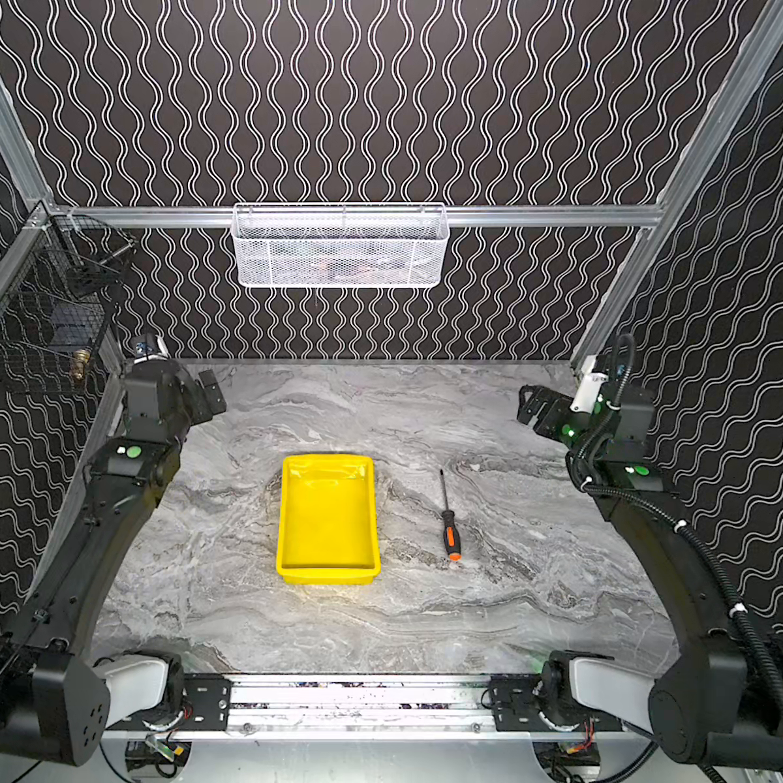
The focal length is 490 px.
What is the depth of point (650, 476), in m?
0.578
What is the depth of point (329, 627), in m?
0.839
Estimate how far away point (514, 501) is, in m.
0.990
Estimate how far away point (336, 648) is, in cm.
81.5
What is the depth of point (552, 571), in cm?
89.6
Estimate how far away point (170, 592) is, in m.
0.874
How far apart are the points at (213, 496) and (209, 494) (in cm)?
0.8
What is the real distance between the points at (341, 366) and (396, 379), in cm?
14.1
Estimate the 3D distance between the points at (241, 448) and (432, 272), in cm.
53.9
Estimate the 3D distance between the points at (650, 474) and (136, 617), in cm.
81.4
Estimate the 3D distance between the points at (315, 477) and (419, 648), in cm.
37.0
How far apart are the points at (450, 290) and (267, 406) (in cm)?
50.1
